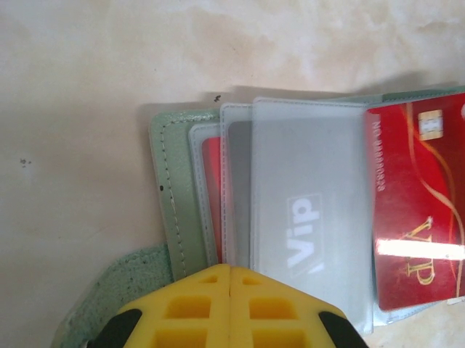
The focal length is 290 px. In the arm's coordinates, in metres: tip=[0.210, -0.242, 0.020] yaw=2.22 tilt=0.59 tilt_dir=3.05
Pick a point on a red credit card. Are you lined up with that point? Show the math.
Red credit card: pixel (415, 138)
Going straight down, the gripper lands at: (220, 271)
Error right in the image ≈ 0.072 m
Error up in the image ≈ 0.048 m
Image right, in the arm's axes = (cos(yaw), sin(yaw)) = (cos(2.22), sin(2.22)) = (-0.605, 0.797)
Image up, in the arm's axes = (-sin(yaw), cos(yaw)) = (-0.797, -0.605)
Move = error right × image right + error up × image up = 0.072 × (-0.605, 0.797) + 0.048 × (-0.797, -0.605) = (-0.082, 0.028) m
New position = tip + move = (0.210, -0.242) + (-0.082, 0.028) = (0.128, -0.214) m
Length of the move = √((-0.082)² + 0.028²) = 0.087 m
Lined up (within 0.02 m)? 0.087 ≥ 0.02, so no
